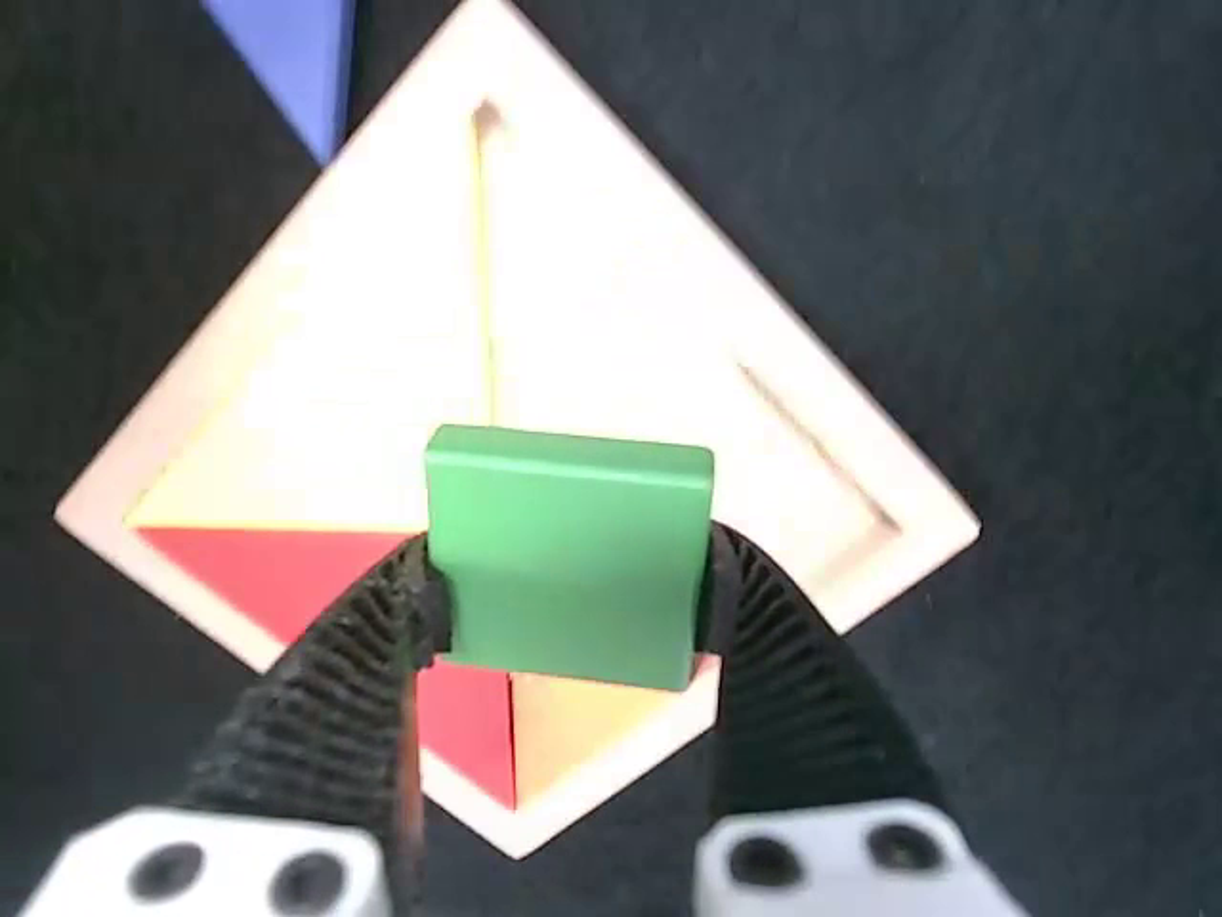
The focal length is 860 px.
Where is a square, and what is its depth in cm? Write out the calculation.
Location: (569, 554)
Edge pixels: (427, 544), (705, 570)
Span in pixels = sqrt((705 - 427)**2 + (570 - 544)**2) = 279 px
Actual span ~ 3.9 cm
Depth = focal length * actual span / span in pixels = 860 * 3.9 / 279 = 12.0 cm
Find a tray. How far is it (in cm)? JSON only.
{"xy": [631, 287], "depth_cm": 15.1}
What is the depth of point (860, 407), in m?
0.156
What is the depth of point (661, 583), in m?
0.116
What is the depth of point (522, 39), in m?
0.133
